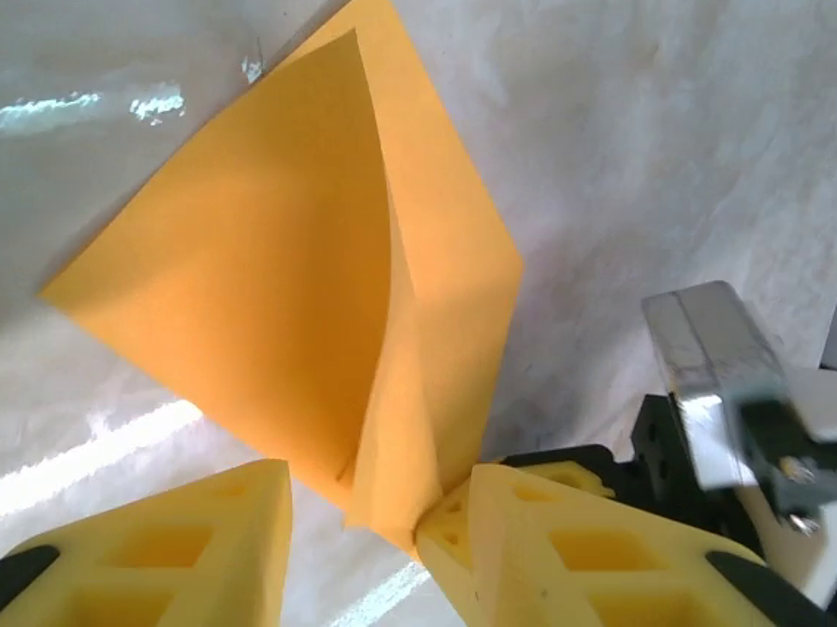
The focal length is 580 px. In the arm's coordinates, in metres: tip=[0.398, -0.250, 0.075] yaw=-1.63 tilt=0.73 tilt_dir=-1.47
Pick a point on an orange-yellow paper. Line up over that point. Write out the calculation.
Orange-yellow paper: at (309, 273)
Where the gripper would land: (222, 364)
Gap right in the picture ≈ 0.024 m
Gap up in the picture ≈ 0.017 m
Picture right, in the arm's axes = (cos(yaw), sin(yaw)) = (cos(-1.63), sin(-1.63)) = (-0.059, -0.998)
Picture up, in the arm's axes = (-sin(yaw), cos(yaw)) = (0.998, -0.059)
Move = gap right · picture right + gap up · picture up = 0.024 · (-0.059, -0.998) + 0.017 · (0.998, -0.059) = (0.016, -0.025) m
New position = tip + move = (0.398, -0.250) + (0.016, -0.025) = (0.414, -0.275) m
Length of the move = √(0.016² + (-0.025)²) = 0.030 m
Lined up to begin with (within 0.02 m)? 0.030 ≥ 0.02, so no
